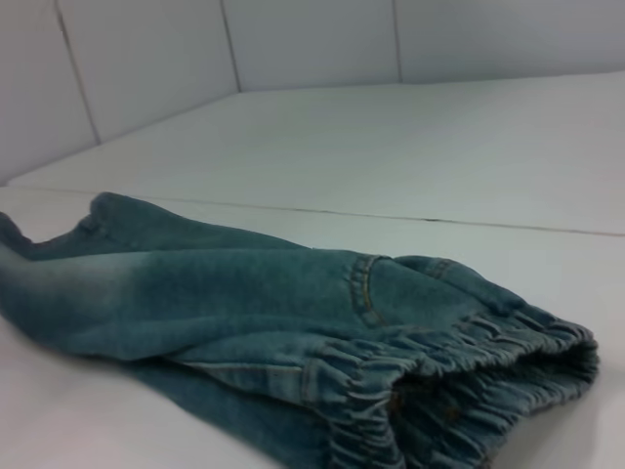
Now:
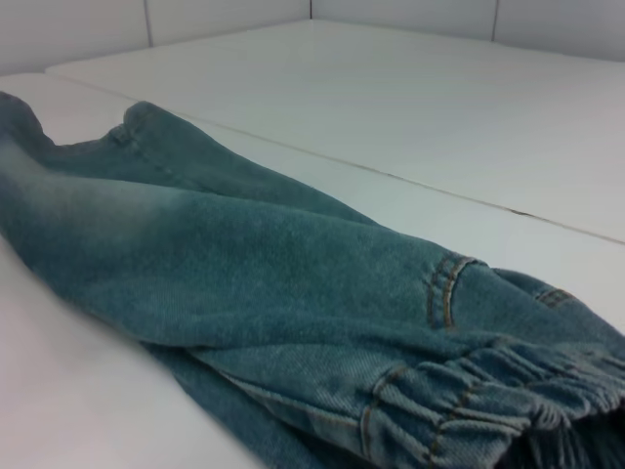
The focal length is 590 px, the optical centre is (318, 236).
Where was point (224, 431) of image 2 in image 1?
[212, 423]
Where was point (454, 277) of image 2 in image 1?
[367, 272]
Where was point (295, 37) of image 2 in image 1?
[229, 111]
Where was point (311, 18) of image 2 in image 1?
[240, 91]
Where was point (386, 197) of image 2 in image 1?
[322, 229]
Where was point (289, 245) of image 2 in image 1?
[239, 276]
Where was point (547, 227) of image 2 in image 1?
[453, 226]
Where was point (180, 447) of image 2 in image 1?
[180, 440]
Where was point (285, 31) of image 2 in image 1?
[219, 107]
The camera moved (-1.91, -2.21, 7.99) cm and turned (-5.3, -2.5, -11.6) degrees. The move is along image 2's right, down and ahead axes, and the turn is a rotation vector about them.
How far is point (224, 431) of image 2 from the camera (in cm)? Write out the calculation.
In image 1: (212, 423)
Lens distortion: small
With the camera's turn undone = (212, 423) rotated by (5.3, 2.5, 11.6) degrees = (211, 342)
Disparity in y = 342 - 431 = -89 px
Pixels from centre = 342 - 236 = 106 px
Depth = (focal length * move down - pixels from centre * move ahead) / disparity = (590 * (-2.21) - 106 * 7.99) / (-89) = (-1303.9 - 846.94) / (-89) = -2150.84 / (-89) = 24.2 cm
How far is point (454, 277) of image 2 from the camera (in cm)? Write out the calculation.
In image 1: (367, 272)
Lens distortion: small
With the camera's turn undone = (367, 272) rotated by (5.3, 2.5, 11.6) degrees = (390, 230)
Disparity in x = 390 - 454 = -64 px
Pixels from centre = 390 - 318 = 72 px
Depth = (focal length * move right - pixels from centre * move ahead) / disparity = (590 * (-1.91) - 72 * 7.99) / (-64) = (-1126.9 - 575.28) / (-64) = -1702.18 / (-64) = 26.6 cm
